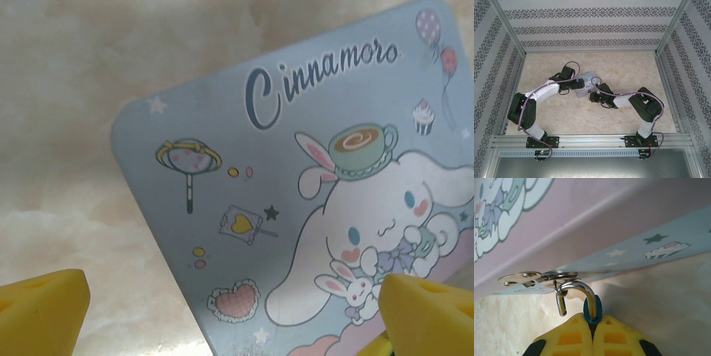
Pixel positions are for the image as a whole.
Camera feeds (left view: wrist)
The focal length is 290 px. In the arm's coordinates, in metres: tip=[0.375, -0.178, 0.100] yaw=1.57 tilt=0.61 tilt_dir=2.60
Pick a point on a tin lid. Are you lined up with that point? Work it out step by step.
Tin lid: at (311, 148)
Going straight down, the gripper lands at: (186, 245)
Error right in the picture ≈ 0.039 m
Error up in the picture ≈ 0.050 m
Picture right, in the arm's axes = (cos(yaw), sin(yaw)) = (cos(1.57), sin(1.57)) = (0.001, 1.000)
Picture up, in the arm's axes = (-sin(yaw), cos(yaw)) = (-1.000, 0.001)
Move = error right × picture right + error up × picture up = 0.039 × (0.001, 1.000) + 0.050 × (-1.000, 0.001) = (-0.050, 0.039) m
Goal = tip + move = (0.375, -0.178) + (-0.050, 0.039) = (0.325, -0.139) m
Length of the move = √((-0.050)² + 0.039²) = 0.063 m
Lined up (within 0.02 m)? 0.063 ≥ 0.02, so no
